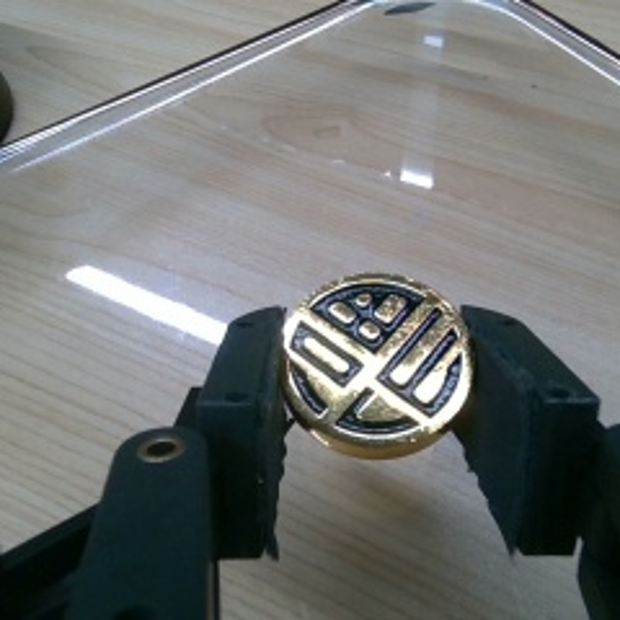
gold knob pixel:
column 375, row 362
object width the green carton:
no green carton in this image
